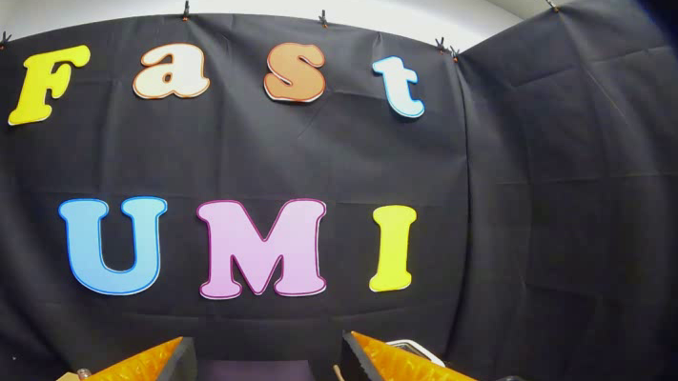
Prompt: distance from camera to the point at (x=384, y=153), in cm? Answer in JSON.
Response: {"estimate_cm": 109.0}

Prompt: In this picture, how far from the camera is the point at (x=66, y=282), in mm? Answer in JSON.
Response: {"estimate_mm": 628}

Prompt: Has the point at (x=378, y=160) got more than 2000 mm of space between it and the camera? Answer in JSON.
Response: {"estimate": false}

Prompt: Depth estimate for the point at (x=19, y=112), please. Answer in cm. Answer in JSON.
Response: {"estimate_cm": 62.4}

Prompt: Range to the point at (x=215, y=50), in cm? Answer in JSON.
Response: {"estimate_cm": 93.8}

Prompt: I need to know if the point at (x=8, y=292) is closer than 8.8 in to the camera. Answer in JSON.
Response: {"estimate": false}

